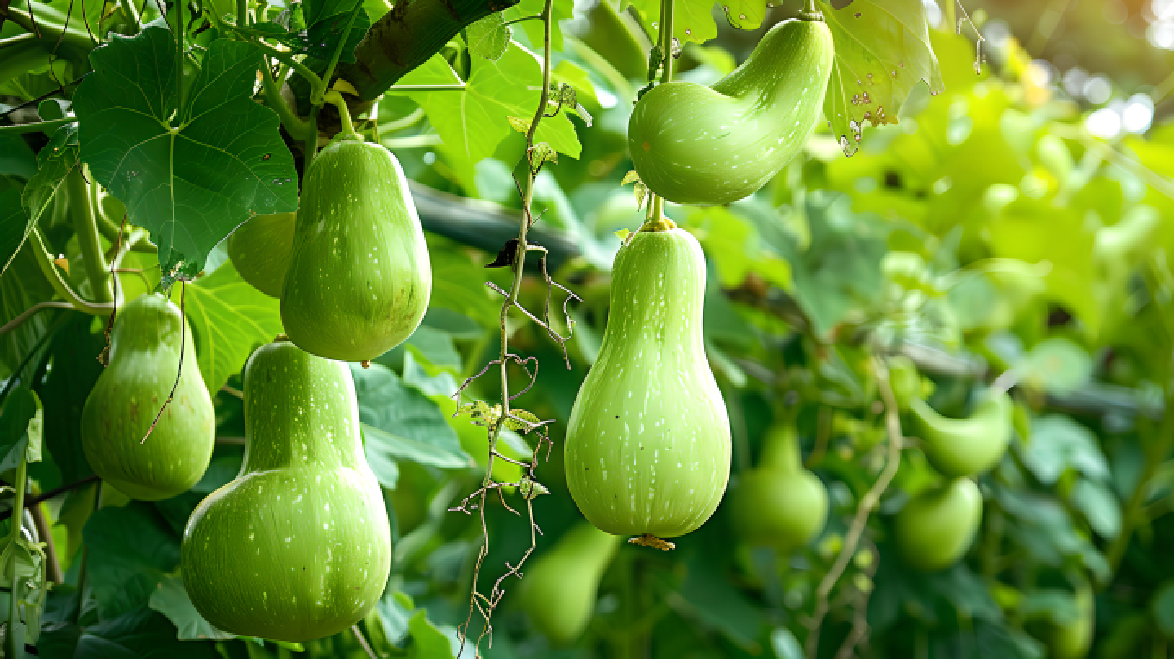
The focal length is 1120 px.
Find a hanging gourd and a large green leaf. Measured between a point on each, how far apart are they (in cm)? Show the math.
Hanging gourd: at (651, 398), depth ~ 87.0 cm
Large green leaf: at (181, 142), depth ~ 90.1 cm
Gap in the image plane ~ 42.8 cm
Depth gap = 90.1 - 87.0 = 3.1 cm
Total distance = sqrt(gap in the image plane**2 + depth gap**2) = sqrt(42.8**2 + 3.1**2) = 42.9 cm
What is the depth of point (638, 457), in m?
0.849
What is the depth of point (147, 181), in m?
0.863
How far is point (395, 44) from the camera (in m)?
0.899
